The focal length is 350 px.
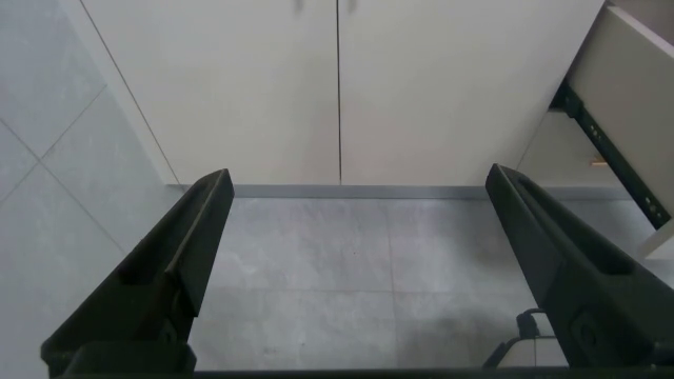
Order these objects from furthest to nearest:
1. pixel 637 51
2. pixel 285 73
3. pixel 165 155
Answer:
pixel 165 155 > pixel 285 73 > pixel 637 51

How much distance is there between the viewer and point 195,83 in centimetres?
67.4

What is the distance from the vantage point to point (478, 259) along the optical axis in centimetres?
88.3

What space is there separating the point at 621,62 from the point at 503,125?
0.774ft

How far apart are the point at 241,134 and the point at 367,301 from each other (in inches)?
19.34

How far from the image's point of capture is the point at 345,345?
0.757 m

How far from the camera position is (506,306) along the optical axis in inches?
31.70

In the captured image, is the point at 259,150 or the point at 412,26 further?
the point at 259,150

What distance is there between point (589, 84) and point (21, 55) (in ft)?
3.016

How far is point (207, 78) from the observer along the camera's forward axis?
2.184ft

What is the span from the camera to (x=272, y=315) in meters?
0.803

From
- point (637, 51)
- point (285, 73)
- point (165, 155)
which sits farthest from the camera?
point (165, 155)

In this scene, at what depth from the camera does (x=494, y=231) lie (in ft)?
3.066

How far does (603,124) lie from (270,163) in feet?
2.219

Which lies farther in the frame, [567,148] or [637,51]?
[567,148]

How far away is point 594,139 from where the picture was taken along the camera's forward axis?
594mm

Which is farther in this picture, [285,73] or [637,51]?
[285,73]

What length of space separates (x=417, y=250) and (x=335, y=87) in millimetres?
479

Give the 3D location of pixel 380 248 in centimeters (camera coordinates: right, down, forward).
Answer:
(11.4, 15.1, 91.2)

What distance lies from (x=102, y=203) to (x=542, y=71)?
88.9 cm

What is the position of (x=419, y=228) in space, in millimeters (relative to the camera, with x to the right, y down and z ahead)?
(226, 102, 947)

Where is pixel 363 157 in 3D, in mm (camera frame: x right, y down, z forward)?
(62, -84, 826)

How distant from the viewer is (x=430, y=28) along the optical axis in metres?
0.584
